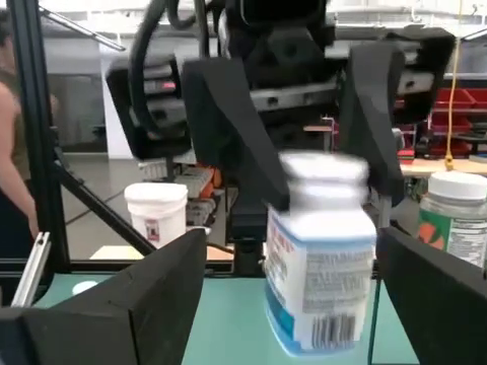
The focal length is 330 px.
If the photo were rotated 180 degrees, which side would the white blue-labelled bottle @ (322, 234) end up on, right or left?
left
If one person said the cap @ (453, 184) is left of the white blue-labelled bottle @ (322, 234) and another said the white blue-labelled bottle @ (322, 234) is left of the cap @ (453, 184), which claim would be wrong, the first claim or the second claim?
the first claim
